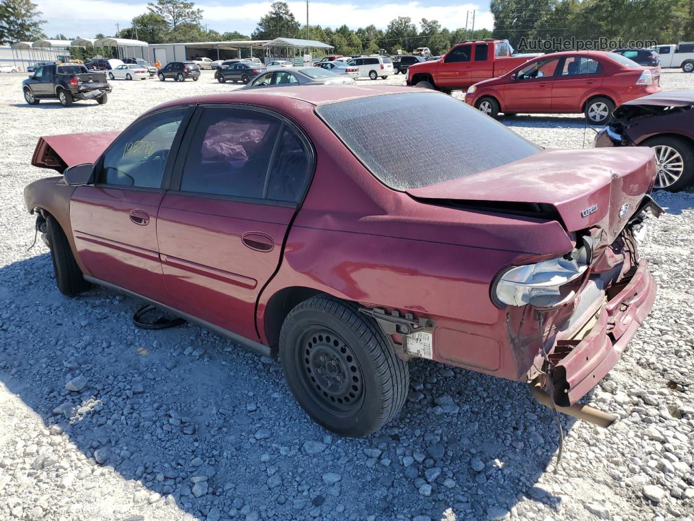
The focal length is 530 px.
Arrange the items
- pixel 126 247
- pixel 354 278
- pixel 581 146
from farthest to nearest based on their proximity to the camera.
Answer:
pixel 581 146 → pixel 126 247 → pixel 354 278

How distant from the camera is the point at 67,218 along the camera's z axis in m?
4.10

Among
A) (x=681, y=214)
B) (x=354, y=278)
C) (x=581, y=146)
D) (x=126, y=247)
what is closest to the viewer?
(x=354, y=278)

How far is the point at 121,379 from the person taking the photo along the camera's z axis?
335 cm

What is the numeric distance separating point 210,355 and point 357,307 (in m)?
1.56

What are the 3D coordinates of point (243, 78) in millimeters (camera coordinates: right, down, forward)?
(-7252, -12667, 37250)

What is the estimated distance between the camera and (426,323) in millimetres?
2219

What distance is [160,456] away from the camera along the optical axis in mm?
2691

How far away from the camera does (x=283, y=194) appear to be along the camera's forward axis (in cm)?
270

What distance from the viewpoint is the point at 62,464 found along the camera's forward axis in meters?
2.64

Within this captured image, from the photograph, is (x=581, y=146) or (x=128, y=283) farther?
(x=581, y=146)

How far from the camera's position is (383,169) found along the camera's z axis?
249cm

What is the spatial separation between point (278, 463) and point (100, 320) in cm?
227

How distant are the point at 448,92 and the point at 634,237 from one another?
16784mm

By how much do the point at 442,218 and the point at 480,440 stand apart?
4.10 ft

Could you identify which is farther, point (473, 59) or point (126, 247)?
point (473, 59)

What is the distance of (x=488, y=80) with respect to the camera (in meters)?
13.7

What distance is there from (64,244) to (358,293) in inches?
123

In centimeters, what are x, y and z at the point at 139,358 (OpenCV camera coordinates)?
(-140, 66, 359)

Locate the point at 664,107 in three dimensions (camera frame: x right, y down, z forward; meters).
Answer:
(3.91, -1.88, 6.56)

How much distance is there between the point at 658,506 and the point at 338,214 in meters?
1.85

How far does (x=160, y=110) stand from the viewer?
135 inches

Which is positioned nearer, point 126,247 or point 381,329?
point 381,329
